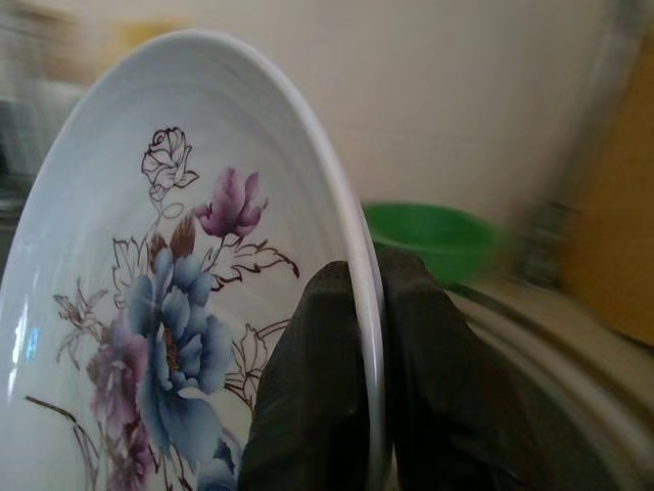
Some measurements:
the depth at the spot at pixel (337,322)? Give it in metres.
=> Depth: 0.066 metres.
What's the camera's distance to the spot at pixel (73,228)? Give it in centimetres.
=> Maybe 18.4 centimetres.
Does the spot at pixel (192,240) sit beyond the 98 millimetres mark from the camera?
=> Yep
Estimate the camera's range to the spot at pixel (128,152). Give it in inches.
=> It's roughly 6.6 inches from the lens.
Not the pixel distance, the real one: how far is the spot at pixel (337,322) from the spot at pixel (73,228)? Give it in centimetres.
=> I'd say 16.5 centimetres.
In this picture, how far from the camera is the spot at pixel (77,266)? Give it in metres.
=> Close to 0.183 metres.
